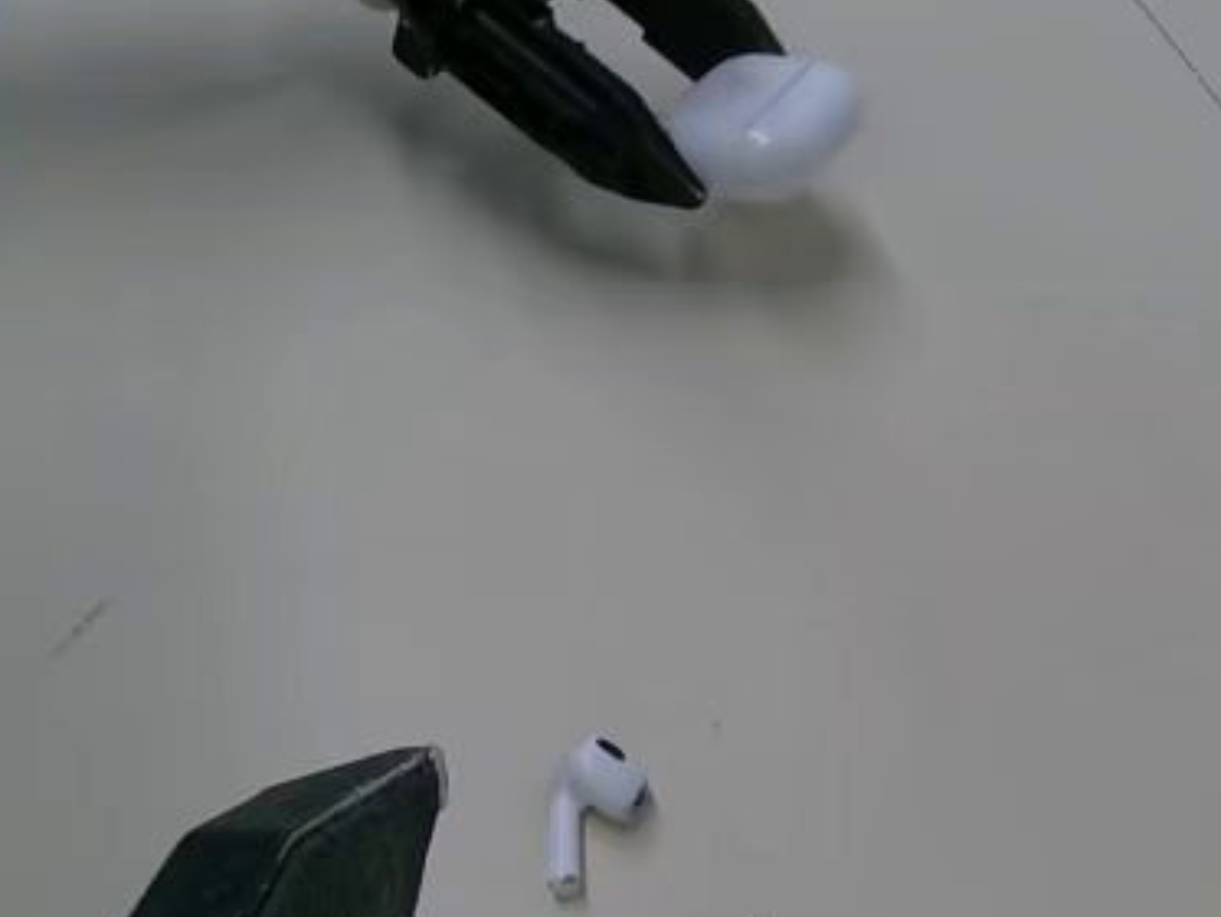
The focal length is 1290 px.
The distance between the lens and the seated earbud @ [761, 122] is 12.2 in.
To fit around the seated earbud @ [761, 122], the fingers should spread 1.6 in.
